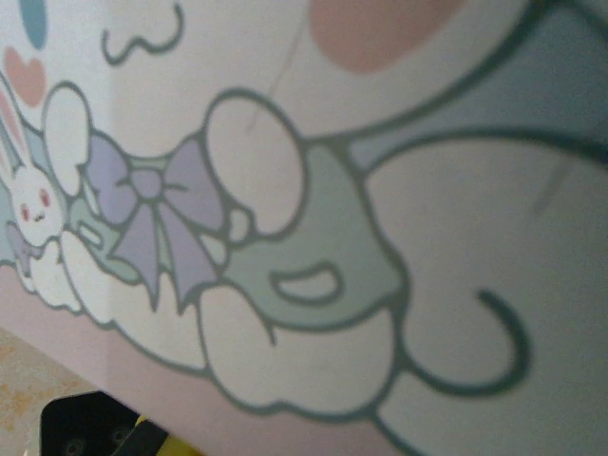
**Question:** Calculate the distance from the surface at (x=97, y=429) to the surface at (x=98, y=401). In cm, please. No need to be exact.
**Answer:** 1 centimeter

**Question:** Compute the depth of the surface at (x=98, y=401) in camera coordinates. In cm, please. No need to be exact.
**Answer:** 17 centimeters

**Question:** How far does the camera sit from the surface at (x=63, y=441)? In cm, please. No need to be exact.
**Answer:** 16 centimeters

**Question:** Guess how far the surface at (x=97, y=429) is from the lens. In cm, please. No need to be exact.
**Answer:** 16 centimeters

